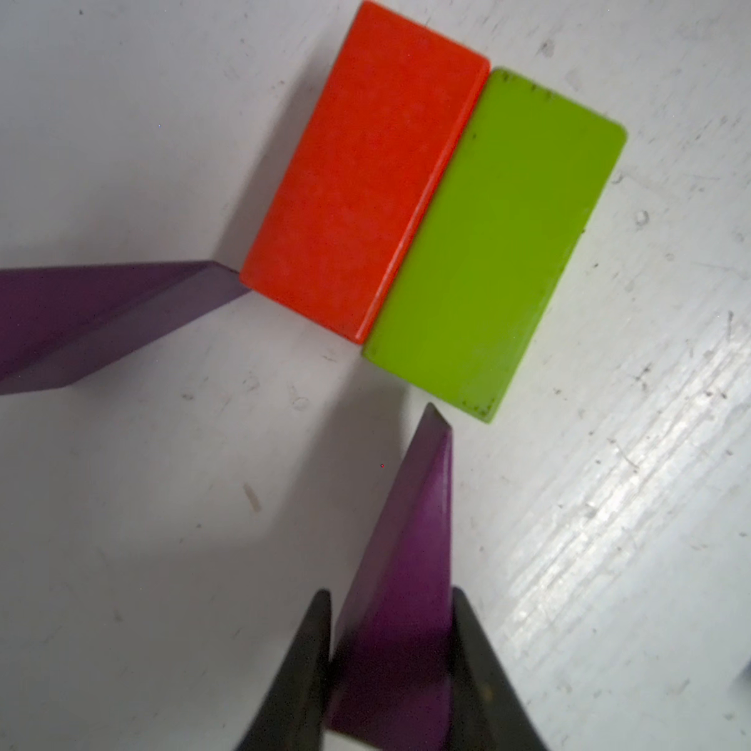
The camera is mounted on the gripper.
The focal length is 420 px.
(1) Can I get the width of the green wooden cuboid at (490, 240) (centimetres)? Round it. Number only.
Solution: 3
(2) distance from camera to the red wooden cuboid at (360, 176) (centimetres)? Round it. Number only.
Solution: 8
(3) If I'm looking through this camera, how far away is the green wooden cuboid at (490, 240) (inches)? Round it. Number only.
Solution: 3
